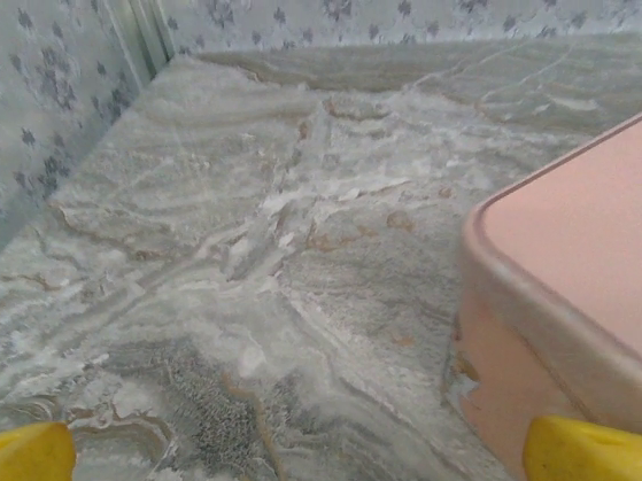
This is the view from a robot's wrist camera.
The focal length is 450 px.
Q1. Distance of the pink tin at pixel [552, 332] from the gripper fingertips?
A1. Around 6.1 cm, I'd say.

